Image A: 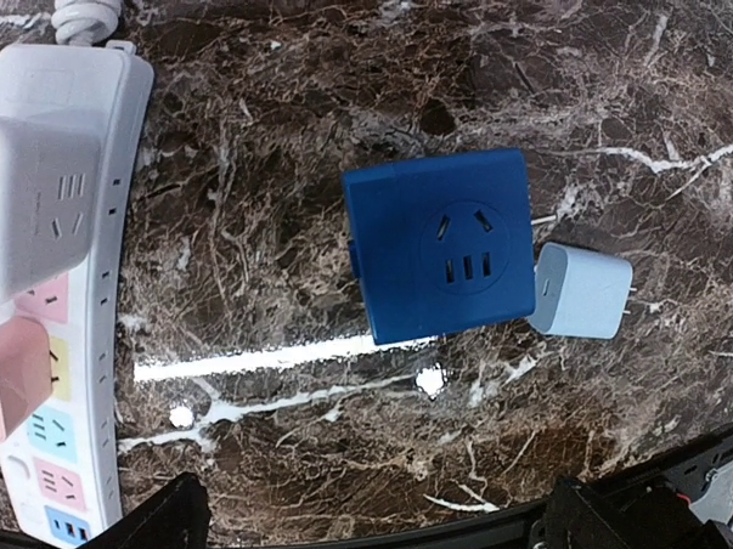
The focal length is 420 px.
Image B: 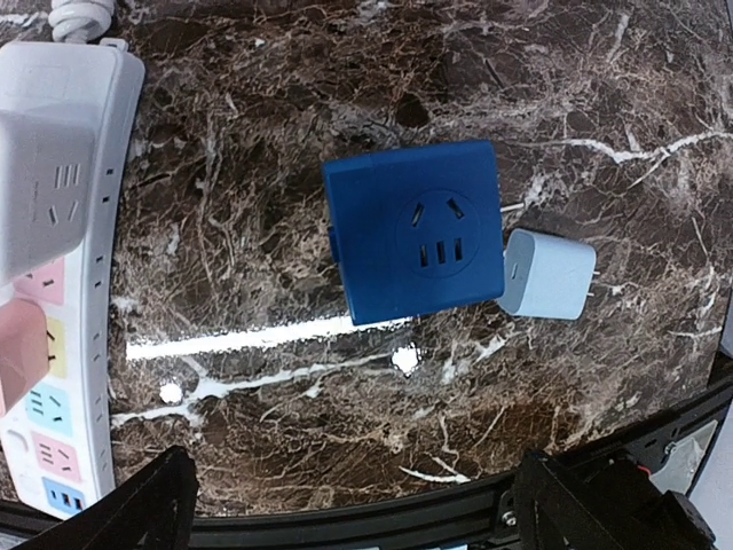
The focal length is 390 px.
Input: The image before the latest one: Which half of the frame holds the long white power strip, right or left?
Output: left
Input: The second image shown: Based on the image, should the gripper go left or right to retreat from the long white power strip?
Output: right
